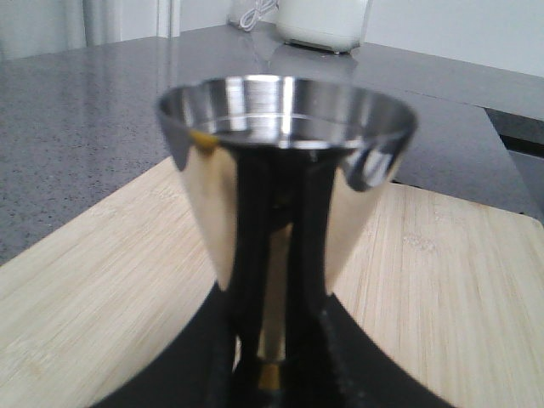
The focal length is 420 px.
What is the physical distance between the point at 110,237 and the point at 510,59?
124.9 cm

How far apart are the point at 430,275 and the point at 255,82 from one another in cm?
17.6

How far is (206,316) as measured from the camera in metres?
0.08

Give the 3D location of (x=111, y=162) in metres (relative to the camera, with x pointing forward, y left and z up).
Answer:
(0.339, 0.130, 0.019)

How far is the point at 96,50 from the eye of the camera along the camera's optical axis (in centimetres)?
66.2

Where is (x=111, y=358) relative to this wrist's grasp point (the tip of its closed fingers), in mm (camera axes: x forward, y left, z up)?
(44, 61, -32)

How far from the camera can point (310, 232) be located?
6.7 centimetres

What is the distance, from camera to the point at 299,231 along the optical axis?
0.216 feet

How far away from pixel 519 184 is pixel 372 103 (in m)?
0.40

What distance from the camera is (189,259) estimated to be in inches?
8.59

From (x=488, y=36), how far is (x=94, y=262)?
1219 millimetres

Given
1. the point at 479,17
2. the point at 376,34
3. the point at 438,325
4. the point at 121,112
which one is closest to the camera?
the point at 438,325

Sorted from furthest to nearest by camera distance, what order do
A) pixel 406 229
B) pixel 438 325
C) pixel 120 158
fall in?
pixel 120 158
pixel 406 229
pixel 438 325

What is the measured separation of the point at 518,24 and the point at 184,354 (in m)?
1.30

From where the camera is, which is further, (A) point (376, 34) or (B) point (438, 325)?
(A) point (376, 34)

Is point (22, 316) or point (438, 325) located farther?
point (438, 325)

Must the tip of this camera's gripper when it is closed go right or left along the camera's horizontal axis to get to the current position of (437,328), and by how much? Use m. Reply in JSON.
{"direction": "right", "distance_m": 0.078}

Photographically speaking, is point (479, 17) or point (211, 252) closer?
point (211, 252)

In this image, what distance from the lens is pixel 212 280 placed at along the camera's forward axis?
0.21 metres

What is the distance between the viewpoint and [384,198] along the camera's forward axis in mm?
312

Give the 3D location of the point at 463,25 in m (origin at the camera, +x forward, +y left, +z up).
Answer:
(1.135, -0.512, 0.434)

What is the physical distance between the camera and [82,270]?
200mm

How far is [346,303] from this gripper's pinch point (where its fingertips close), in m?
0.10

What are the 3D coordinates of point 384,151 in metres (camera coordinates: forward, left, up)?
(0.064, -0.017, 0.005)

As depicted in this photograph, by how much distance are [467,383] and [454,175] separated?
0.29 meters

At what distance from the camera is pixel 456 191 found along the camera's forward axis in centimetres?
39.2

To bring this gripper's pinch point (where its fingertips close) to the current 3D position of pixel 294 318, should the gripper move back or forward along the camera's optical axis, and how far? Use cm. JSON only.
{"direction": "back", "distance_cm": 3.7}
